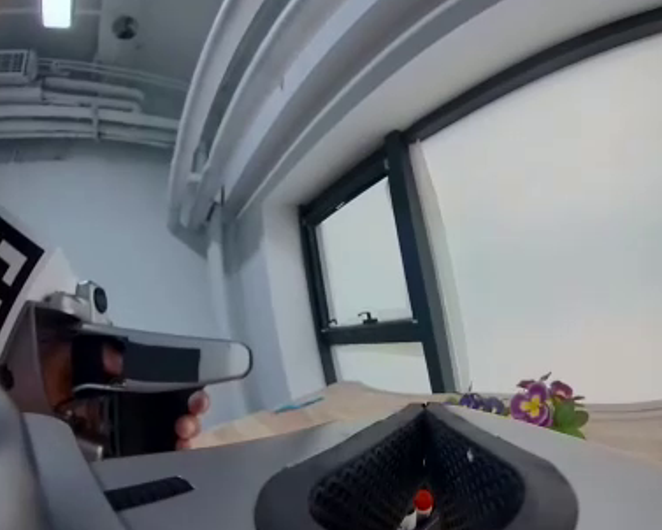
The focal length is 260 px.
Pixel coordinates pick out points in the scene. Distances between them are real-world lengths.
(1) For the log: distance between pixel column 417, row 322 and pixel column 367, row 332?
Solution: ~0.40 meters
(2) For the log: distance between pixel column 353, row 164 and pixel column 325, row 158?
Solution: ~0.16 meters
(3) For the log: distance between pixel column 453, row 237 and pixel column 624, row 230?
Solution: ~0.62 meters
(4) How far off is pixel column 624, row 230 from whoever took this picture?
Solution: ~0.44 meters
